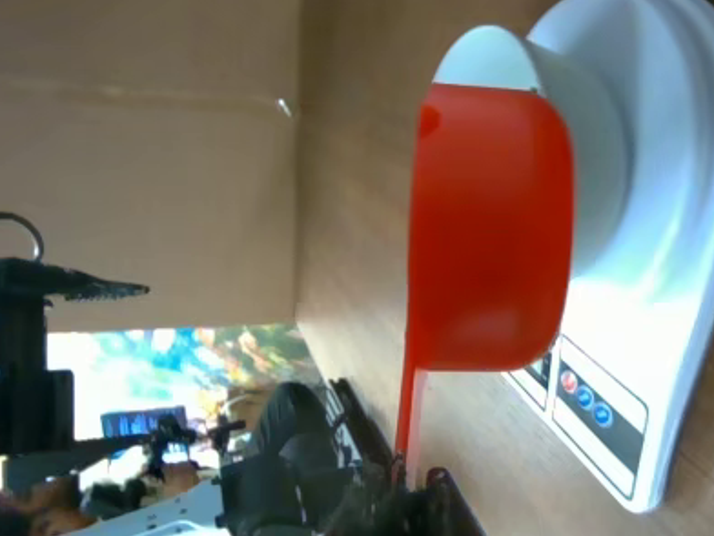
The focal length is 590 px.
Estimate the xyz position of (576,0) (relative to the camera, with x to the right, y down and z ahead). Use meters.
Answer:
(0.095, -0.116, 0.249)

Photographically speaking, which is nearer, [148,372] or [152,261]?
[152,261]

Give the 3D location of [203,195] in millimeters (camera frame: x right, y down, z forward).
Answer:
(-258, -121, 1035)

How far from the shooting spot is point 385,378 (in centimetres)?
64.7

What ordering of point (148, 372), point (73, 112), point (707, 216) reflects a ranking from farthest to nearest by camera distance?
point (148, 372), point (73, 112), point (707, 216)

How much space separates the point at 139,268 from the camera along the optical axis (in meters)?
1.045

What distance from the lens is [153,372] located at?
2.746 metres

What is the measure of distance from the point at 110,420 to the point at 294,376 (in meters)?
0.820

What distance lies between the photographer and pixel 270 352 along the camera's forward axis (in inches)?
114.62

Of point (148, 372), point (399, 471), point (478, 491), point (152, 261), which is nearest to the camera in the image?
point (399, 471)

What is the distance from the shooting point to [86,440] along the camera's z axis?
393mm

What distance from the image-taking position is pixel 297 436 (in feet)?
6.017

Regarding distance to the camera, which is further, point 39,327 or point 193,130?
point 193,130

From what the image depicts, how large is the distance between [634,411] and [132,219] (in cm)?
92.3

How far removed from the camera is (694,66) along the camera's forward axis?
7.78 inches

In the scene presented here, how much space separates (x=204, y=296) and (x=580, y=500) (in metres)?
0.875

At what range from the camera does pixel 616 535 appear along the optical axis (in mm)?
291

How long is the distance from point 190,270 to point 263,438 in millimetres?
1210

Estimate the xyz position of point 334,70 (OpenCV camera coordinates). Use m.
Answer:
(-0.029, -0.266, 0.807)

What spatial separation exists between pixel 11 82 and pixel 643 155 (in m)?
0.953

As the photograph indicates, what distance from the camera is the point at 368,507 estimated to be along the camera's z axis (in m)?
0.076

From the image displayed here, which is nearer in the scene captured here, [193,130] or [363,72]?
[363,72]

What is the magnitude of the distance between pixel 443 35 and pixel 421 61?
1.94 inches
